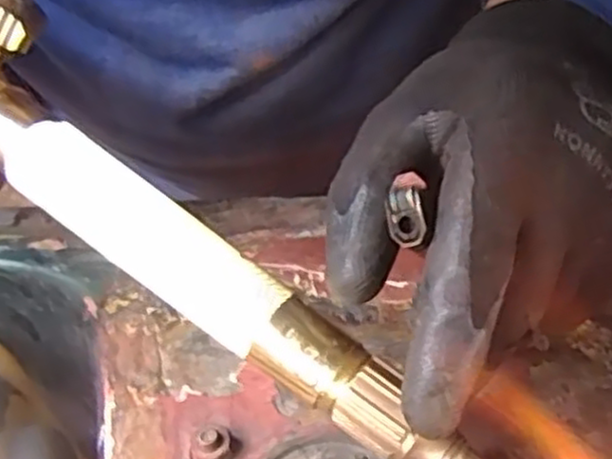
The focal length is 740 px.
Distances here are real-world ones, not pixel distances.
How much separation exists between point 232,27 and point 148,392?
142mm

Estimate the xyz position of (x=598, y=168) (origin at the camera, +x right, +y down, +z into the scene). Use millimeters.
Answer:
(87, -18, 216)

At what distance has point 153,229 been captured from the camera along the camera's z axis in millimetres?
253

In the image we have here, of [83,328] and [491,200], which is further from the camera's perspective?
[83,328]

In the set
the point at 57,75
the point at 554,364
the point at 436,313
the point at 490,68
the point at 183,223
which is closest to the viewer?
the point at 436,313

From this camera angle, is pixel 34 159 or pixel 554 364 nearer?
pixel 34 159

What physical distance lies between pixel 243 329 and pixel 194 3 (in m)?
0.132

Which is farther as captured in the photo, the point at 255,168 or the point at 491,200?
the point at 255,168

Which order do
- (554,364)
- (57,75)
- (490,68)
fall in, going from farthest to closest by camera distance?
(57,75), (554,364), (490,68)

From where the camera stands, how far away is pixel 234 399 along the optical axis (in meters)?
0.281

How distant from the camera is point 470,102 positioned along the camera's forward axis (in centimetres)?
22.3

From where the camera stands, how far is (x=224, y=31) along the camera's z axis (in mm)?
300

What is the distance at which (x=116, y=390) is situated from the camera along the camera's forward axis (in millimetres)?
291

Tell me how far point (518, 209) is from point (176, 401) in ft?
0.497

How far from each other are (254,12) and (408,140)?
0.092 meters

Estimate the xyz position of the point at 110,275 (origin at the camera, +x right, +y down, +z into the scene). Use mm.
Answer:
(-81, 20, 325)

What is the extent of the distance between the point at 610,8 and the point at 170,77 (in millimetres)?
175

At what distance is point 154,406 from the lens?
0.928 ft

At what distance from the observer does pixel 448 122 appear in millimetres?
235

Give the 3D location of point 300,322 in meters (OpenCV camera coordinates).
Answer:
(-0.001, 0.029, 0.231)

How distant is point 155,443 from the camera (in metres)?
0.274

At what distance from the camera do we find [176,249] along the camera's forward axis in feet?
0.822

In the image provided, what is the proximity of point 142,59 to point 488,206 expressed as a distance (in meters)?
0.174
